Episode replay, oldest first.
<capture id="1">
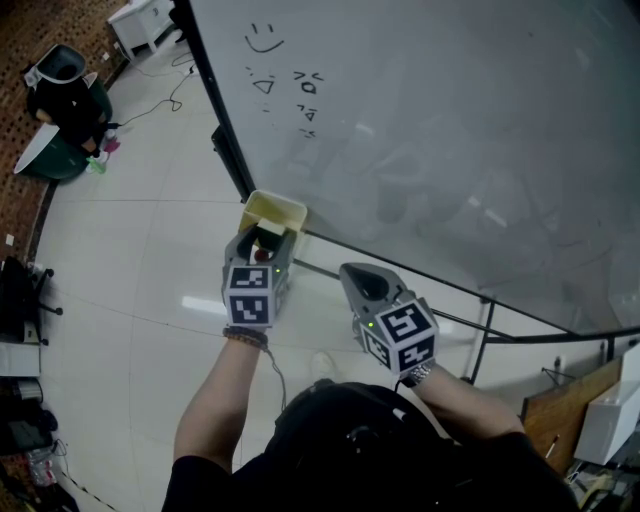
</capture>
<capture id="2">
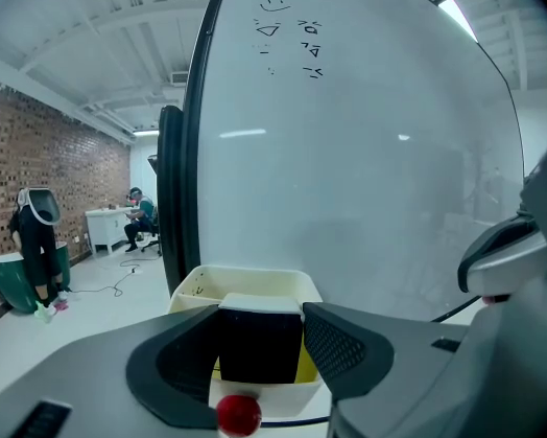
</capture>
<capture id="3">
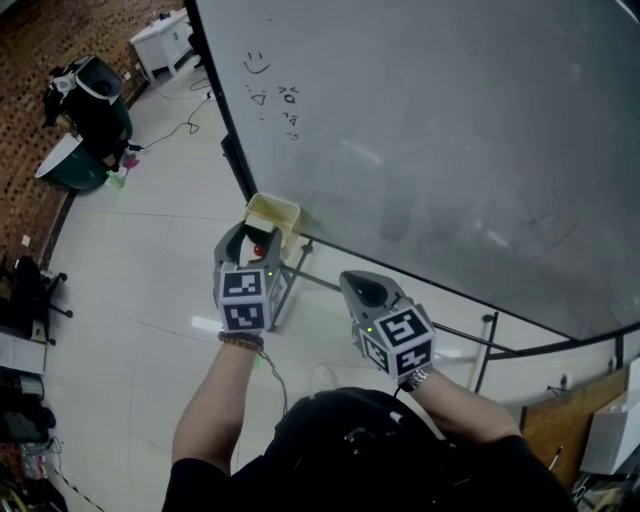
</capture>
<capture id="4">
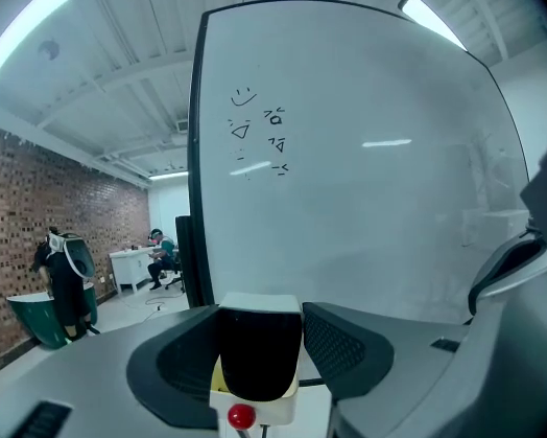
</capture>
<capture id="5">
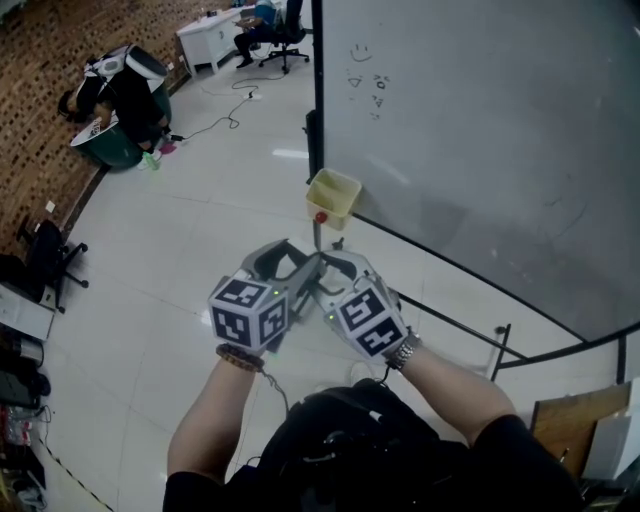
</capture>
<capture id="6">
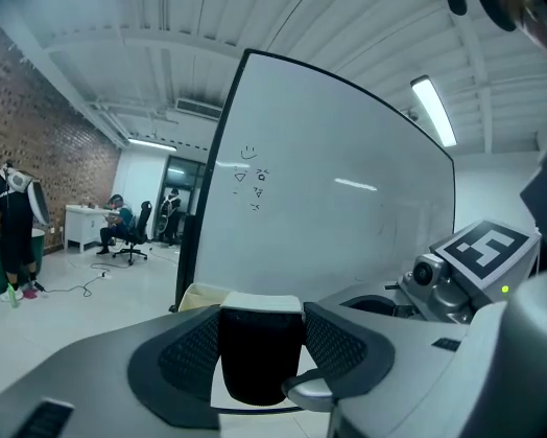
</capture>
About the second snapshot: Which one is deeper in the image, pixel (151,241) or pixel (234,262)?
It's pixel (151,241).

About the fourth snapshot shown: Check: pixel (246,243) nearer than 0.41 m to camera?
Yes

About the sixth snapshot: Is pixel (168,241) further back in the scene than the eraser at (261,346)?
Yes

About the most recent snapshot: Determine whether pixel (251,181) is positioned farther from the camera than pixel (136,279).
No

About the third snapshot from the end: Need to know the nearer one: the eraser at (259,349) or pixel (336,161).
The eraser at (259,349).

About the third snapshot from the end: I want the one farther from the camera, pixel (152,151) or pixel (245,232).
I'd go with pixel (152,151).

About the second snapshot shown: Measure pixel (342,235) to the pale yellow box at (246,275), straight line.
Somewhere around 0.113 m.

